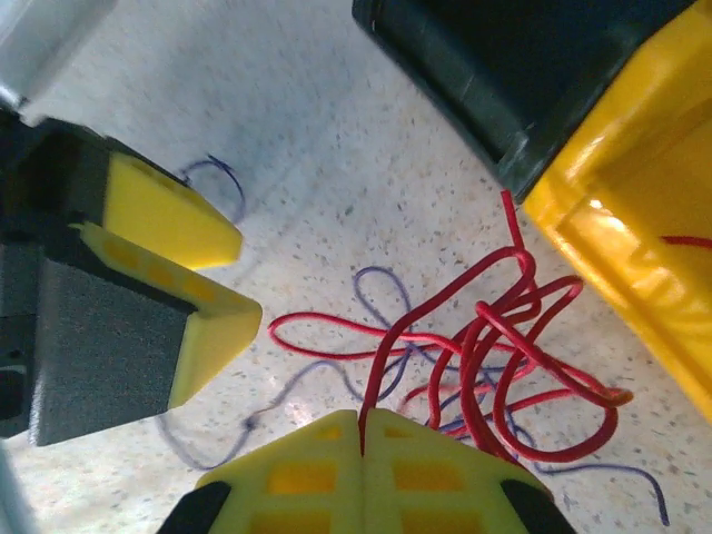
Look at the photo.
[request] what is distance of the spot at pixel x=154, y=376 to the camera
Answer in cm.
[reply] About 12.1 centimetres.
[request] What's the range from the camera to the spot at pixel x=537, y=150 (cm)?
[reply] The spot at pixel x=537, y=150 sits about 14.0 centimetres away.
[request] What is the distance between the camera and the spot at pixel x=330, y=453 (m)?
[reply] About 0.072 metres from the camera.
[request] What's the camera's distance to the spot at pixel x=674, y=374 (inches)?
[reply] That's 5.3 inches.
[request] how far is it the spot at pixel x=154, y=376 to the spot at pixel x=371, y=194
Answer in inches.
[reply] About 5.3 inches apart.
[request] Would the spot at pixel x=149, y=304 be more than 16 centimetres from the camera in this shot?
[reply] No.
